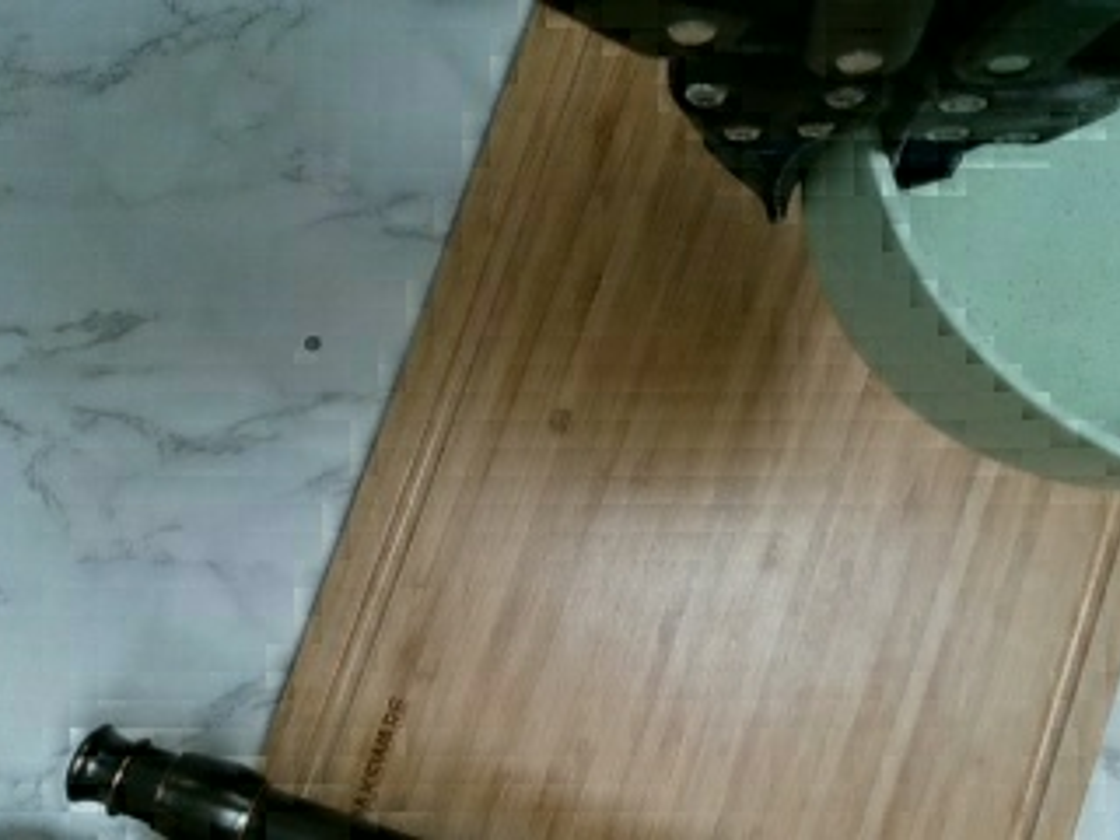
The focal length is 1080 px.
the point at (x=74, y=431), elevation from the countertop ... 0 cm
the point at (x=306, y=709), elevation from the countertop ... 2 cm
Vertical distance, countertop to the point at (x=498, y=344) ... 2 cm
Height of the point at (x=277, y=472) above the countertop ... 0 cm
